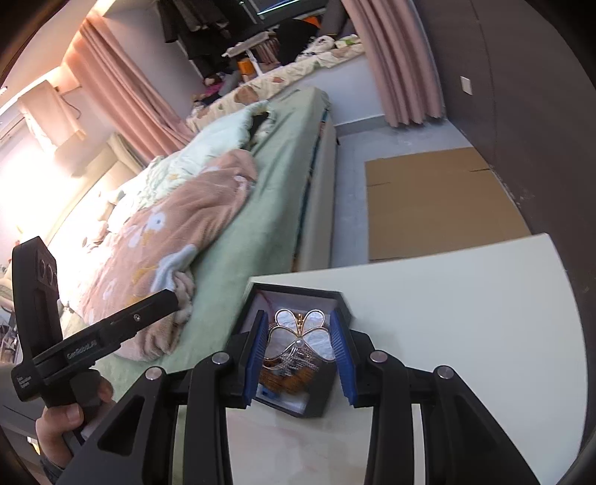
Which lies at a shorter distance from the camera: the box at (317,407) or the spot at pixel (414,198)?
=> It looks like the box at (317,407) is nearer.
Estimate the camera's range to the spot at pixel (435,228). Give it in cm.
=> Close to 75.9 centimeters.
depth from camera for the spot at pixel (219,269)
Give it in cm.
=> The spot at pixel (219,269) sits about 40.4 centimeters away.
